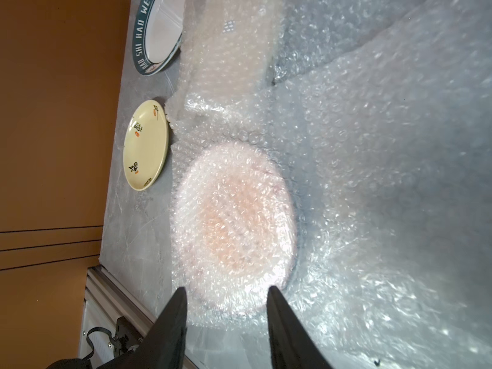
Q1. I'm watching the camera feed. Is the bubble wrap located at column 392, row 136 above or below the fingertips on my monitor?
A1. above

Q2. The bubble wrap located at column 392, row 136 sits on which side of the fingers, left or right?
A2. right

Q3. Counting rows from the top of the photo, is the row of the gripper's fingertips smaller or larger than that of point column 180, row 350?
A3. smaller

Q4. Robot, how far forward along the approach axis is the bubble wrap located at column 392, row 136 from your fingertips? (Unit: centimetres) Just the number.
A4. 8.9

